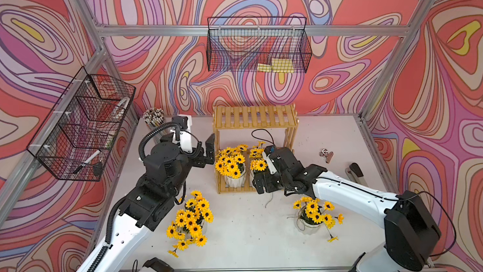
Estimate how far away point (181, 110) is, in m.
1.233
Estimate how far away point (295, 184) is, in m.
0.632
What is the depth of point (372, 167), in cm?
104.8
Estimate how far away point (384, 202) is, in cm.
48.1
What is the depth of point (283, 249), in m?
0.824
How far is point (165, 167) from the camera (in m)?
0.474
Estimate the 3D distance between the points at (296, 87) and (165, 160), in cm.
85.5
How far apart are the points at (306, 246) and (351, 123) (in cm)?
67.6
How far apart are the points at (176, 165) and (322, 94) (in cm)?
91.5
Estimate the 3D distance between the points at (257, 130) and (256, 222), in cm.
36.9
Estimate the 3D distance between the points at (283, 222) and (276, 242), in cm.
7.6
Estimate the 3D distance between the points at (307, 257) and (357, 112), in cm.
82.1
